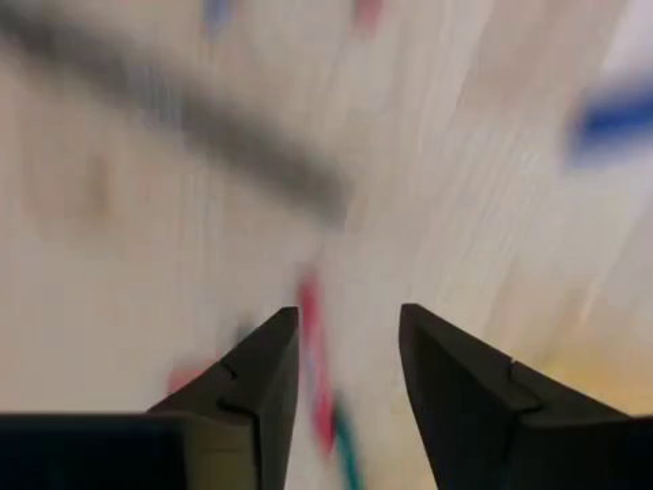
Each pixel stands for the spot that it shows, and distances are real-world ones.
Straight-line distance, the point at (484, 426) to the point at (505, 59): 0.134m.
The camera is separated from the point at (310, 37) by 0.142m.
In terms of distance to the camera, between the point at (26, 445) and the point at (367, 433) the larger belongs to the point at (367, 433).
